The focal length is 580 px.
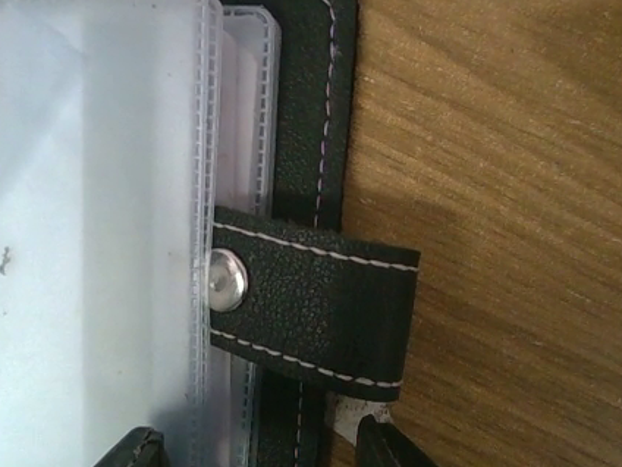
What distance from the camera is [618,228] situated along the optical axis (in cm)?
9.0

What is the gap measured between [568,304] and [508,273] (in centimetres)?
1.0

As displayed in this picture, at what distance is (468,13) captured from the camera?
9.1 centimetres

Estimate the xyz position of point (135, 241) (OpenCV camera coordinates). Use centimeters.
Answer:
(-2.7, 0.1, 8.6)

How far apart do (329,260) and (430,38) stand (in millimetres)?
40

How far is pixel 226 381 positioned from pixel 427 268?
37 mm

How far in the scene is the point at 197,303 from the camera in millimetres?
85

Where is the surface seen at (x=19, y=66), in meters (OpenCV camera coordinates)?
(-0.045, -0.026, 0.087)

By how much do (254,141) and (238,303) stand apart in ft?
0.08

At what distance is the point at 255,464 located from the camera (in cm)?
9.5

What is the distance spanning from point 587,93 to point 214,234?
0.194ft

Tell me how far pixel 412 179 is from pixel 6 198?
0.07 m

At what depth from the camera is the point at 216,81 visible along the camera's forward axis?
0.08 metres

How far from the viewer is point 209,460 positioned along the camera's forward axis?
0.09 meters

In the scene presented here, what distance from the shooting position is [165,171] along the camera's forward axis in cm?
8.3

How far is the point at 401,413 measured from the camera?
96 mm

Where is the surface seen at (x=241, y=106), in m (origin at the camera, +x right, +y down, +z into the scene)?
(-0.011, -0.019, 0.088)

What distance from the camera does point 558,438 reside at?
3.65 inches
